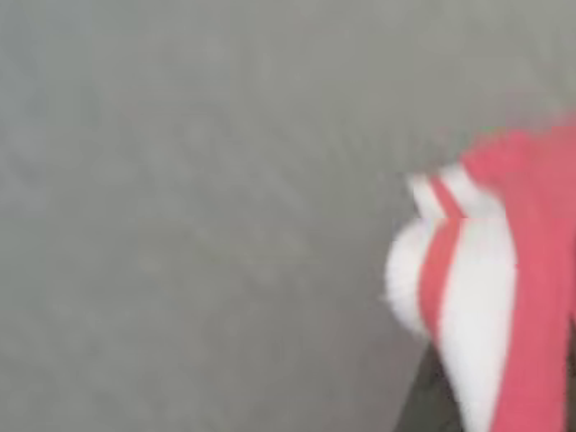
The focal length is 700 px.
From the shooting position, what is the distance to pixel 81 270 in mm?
184

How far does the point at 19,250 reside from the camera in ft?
0.60

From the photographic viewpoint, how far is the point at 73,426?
175mm

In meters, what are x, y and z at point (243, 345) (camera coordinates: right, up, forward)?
(-0.010, -0.032, 0.186)

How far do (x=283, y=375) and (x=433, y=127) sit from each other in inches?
3.36

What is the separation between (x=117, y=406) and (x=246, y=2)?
0.11m

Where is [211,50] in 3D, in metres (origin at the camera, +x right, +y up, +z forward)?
(-0.020, 0.045, 0.207)

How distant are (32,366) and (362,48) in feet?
0.40

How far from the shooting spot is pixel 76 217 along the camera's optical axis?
18.7cm

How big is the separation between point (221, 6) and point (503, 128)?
0.09 m

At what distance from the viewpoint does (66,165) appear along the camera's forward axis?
190 mm

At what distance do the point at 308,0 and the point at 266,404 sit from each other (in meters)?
0.12

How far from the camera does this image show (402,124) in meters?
0.21

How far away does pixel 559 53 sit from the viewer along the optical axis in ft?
0.77

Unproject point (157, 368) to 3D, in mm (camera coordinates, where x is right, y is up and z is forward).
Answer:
(-29, -36, 181)

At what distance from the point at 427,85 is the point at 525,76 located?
38 millimetres

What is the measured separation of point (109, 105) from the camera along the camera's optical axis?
0.20m

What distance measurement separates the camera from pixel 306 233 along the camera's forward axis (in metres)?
0.20
